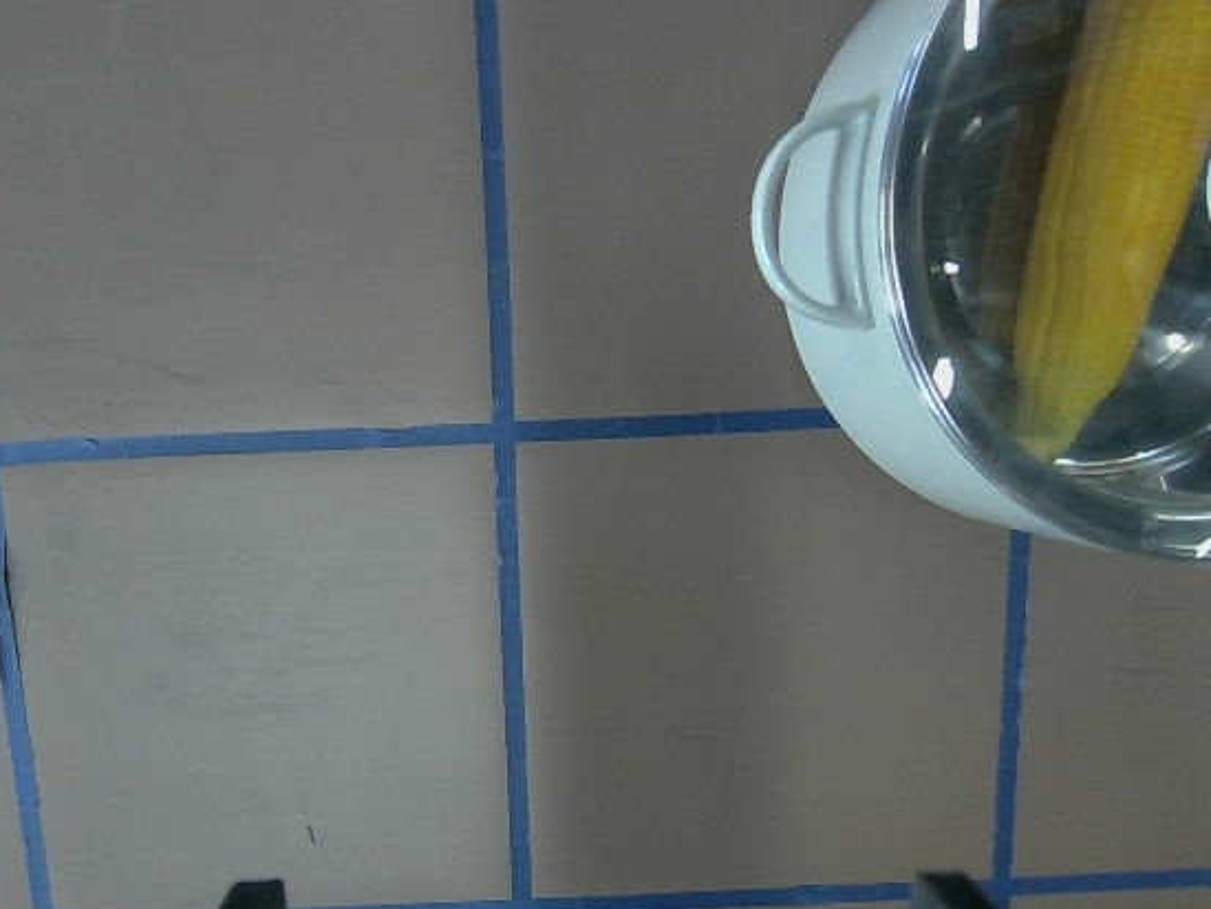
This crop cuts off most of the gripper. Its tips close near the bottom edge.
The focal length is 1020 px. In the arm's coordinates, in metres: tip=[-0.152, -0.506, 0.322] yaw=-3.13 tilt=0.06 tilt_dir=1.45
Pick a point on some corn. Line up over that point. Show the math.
Corn: pixel (1126, 166)
Where the gripper would land: (542, 543)
Error right in the picture ≈ 0.205 m
Error up in the picture ≈ 0.152 m
Picture right, in the arm's axes = (cos(yaw), sin(yaw)) = (cos(-3.13), sin(-3.13)) = (-1.000, -0.012)
Picture up, in the arm's axes = (-sin(yaw), cos(yaw)) = (0.012, -1.000)
Move = error right * picture right + error up * picture up = 0.205 * (-1.000, -0.012) + 0.152 * (0.012, -1.000) = (-0.203, -0.154) m
Target = tip + move = (-0.152, -0.506) + (-0.203, -0.154) = (-0.355, -0.660) m
Length of the move = sqrt((-0.203)^2 + (-0.154)^2) = 0.255 m
Lined up before moving (within 0.02 m)? 0.255 >= 0.02, so no
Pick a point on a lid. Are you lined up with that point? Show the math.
Lid: pixel (1046, 197)
Where the gripper would land: (542, 543)
Error right in the picture ≈ 0.188 m
Error up in the picture ≈ 0.144 m
Picture right, in the arm's axes = (cos(yaw), sin(yaw)) = (cos(-3.13), sin(-3.13)) = (-1.000, -0.012)
Picture up, in the arm's axes = (-sin(yaw), cos(yaw)) = (0.012, -1.000)
Move = error right * picture right + error up * picture up = 0.188 * (-1.000, -0.012) + 0.144 * (0.012, -1.000) = (-0.186, -0.146) m
Target = tip + move = (-0.152, -0.506) + (-0.186, -0.146) = (-0.338, -0.652) m
Length of the move = sqrt((-0.186)^2 + (-0.146)^2) = 0.236 m
Lined up (within 0.02 m)? 0.236 >= 0.02, so no
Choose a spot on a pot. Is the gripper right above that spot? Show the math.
Pot: pixel (894, 204)
Where the gripper would land: (542, 543)
Error right in the picture ≈ 0.109 m
Error up in the picture ≈ 0.133 m
Picture right, in the arm's axes = (cos(yaw), sin(yaw)) = (cos(-3.13), sin(-3.13)) = (-1.000, -0.012)
Picture up, in the arm's axes = (-sin(yaw), cos(yaw)) = (0.012, -1.000)
Move = error right * picture right + error up * picture up = 0.109 * (-1.000, -0.012) + 0.133 * (0.012, -1.000) = (-0.107, -0.134) m
Target = tip + move = (-0.152, -0.506) + (-0.107, -0.134) = (-0.259, -0.640) m
Length of the move = sqrt((-0.107)^2 + (-0.134)^2) = 0.171 m
Lined up (within 0.02 m)? 0.171 >= 0.02, so no
